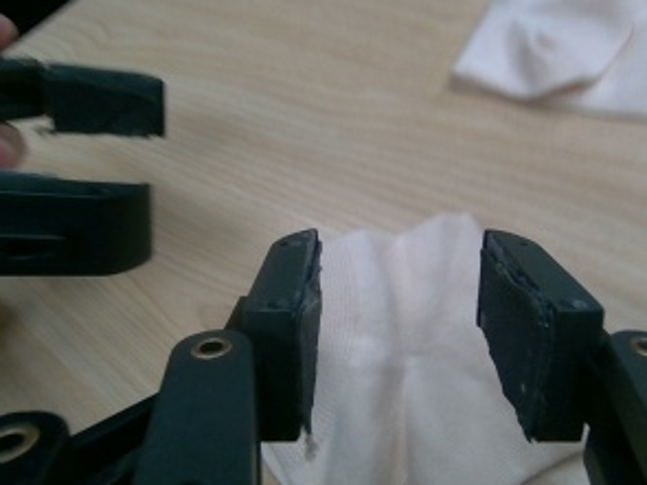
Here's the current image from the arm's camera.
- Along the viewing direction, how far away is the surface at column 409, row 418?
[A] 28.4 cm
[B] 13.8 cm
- B
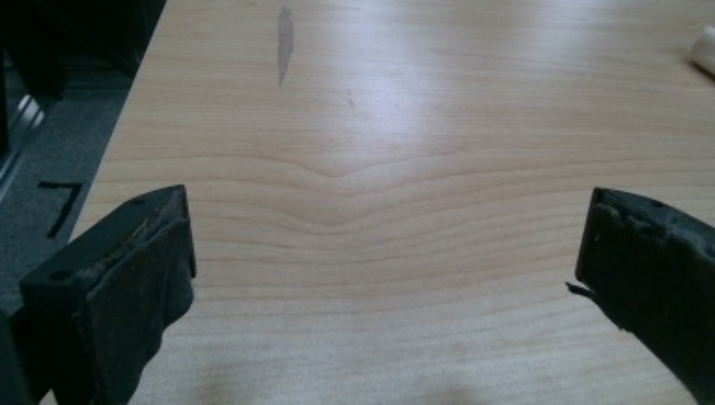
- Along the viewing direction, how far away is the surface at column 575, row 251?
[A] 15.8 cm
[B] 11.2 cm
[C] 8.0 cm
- A
